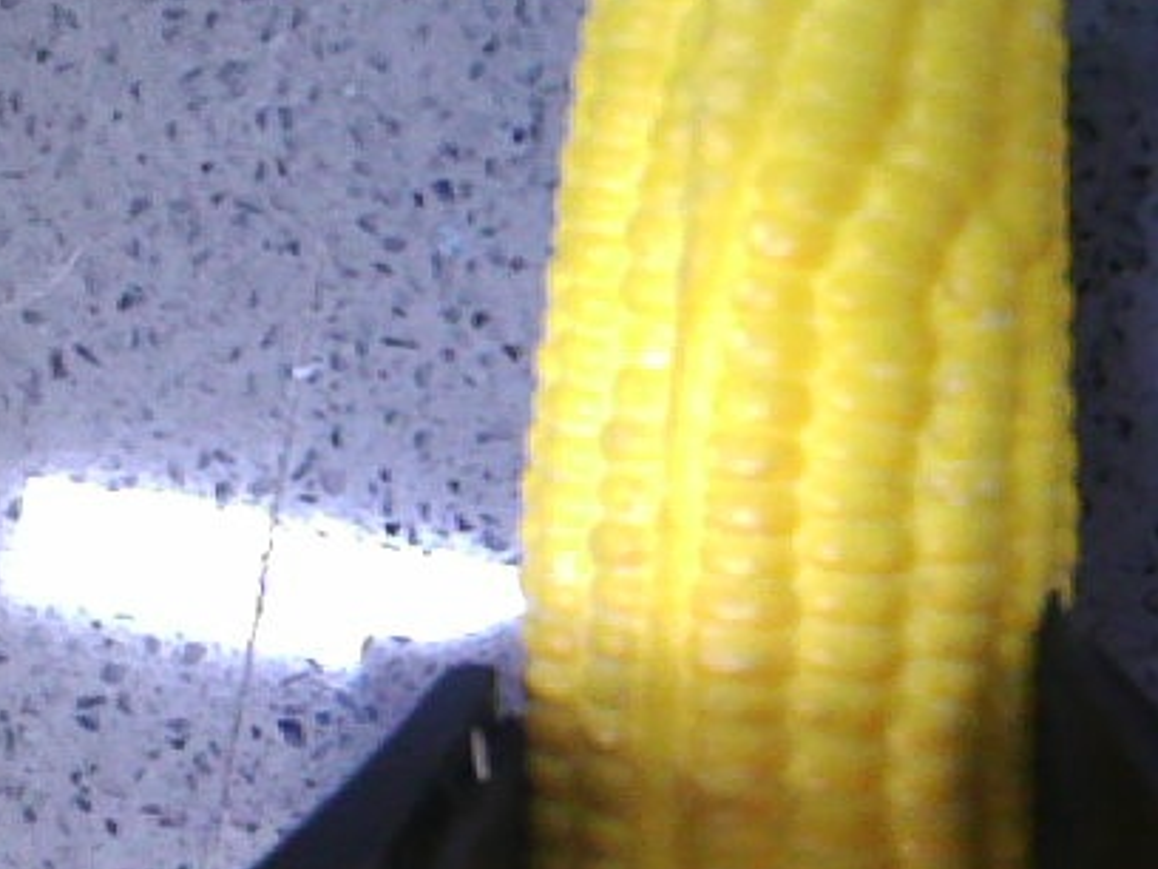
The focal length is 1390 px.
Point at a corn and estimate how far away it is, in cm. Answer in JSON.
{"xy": [801, 498], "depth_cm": 9.9}
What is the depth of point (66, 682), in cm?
15.4
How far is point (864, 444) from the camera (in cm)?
10.0
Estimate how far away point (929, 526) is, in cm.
10.1
